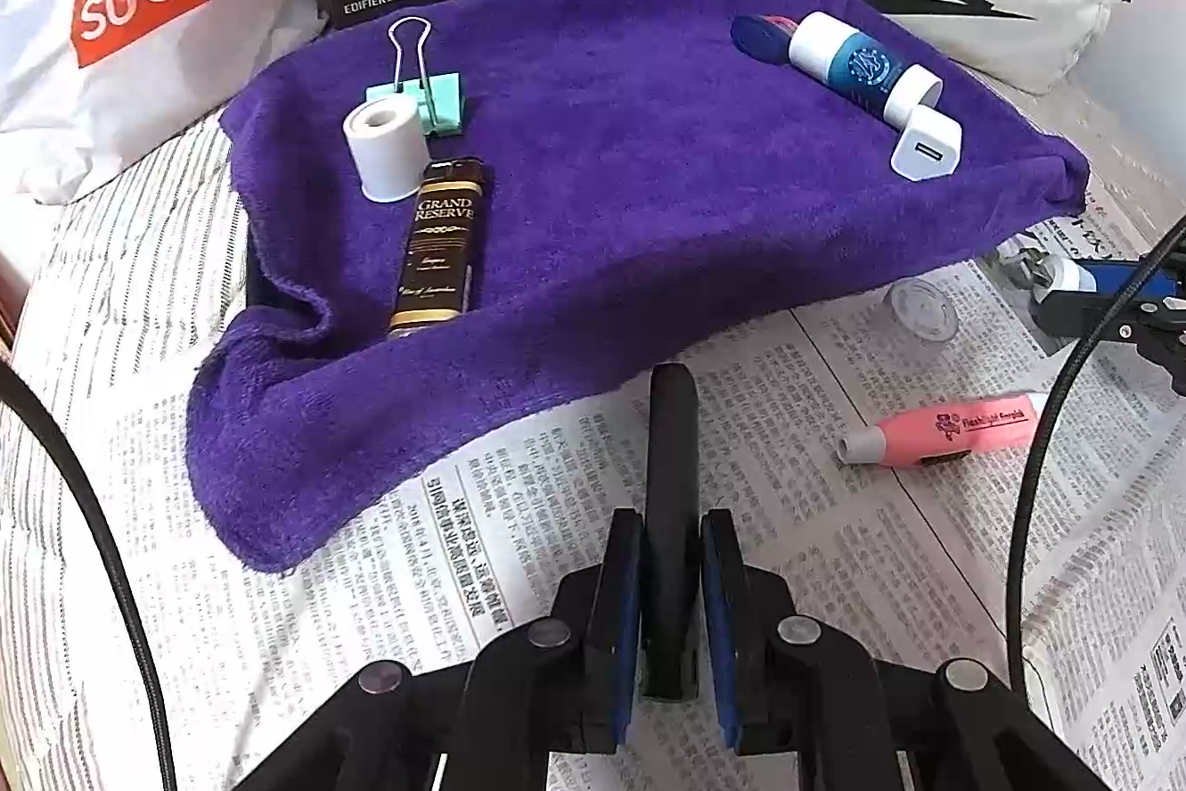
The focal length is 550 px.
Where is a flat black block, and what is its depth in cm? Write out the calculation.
Position in the image: (674, 481)
Edge pixels: (644, 531), (699, 532)
Apparent size = sqrt((699 - 644)^2 + (532 - 531)^2) = 55 px
Physical size ≈ 1.2 cm
Distance from the camera = focal length * physical size / apparent size = 550 * 1.2 / 55 = 12.0 cm
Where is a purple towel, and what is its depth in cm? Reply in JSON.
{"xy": [642, 195], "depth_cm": 18.8}
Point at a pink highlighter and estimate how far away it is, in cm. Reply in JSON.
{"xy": [945, 432], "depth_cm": 14.5}
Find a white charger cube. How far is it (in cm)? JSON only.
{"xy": [926, 146], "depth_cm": 20.1}
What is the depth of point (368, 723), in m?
0.054
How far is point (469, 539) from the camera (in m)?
0.128
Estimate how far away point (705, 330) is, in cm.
15.4
